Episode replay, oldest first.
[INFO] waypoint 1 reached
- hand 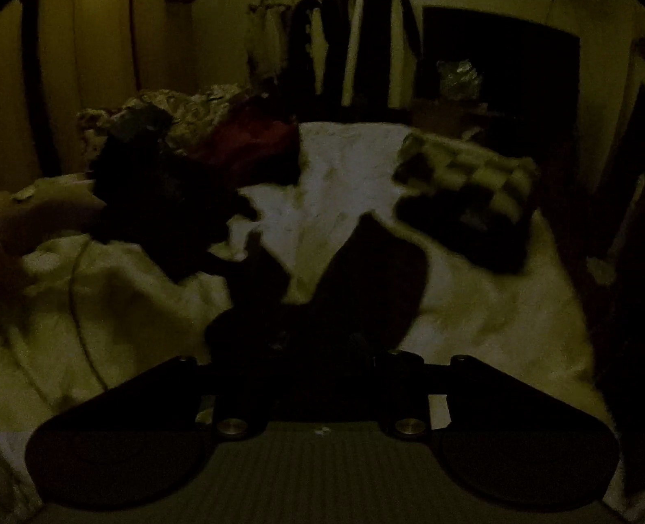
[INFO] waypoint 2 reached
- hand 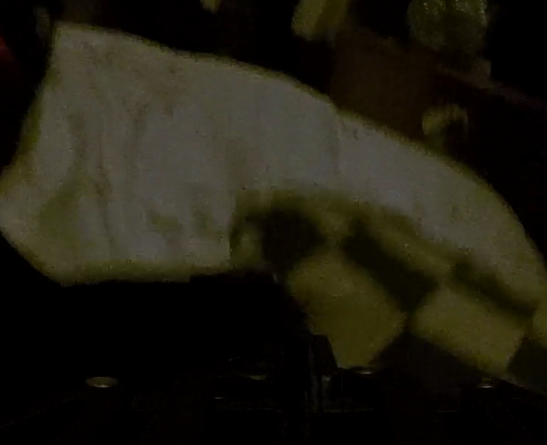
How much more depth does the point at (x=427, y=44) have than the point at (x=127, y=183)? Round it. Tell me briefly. Approximately 41 inches.
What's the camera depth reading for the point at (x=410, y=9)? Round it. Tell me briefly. That's 63 inches.
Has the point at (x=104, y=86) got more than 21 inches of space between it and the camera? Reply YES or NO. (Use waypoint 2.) YES.
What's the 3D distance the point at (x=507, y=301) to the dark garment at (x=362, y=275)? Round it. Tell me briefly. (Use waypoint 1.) They're about 8 inches apart.
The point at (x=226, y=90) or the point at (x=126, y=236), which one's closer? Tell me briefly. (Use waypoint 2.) Looks like the point at (x=126, y=236).
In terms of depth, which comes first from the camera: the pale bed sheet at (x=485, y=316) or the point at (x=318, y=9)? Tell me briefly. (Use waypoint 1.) It looks like the pale bed sheet at (x=485, y=316) is nearer.
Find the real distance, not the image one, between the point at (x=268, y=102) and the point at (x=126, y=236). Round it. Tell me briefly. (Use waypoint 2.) Around 17 inches, point to point.
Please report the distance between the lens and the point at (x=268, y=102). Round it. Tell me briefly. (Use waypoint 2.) 33 inches or so.
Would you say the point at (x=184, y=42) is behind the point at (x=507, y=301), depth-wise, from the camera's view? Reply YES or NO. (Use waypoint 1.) YES.
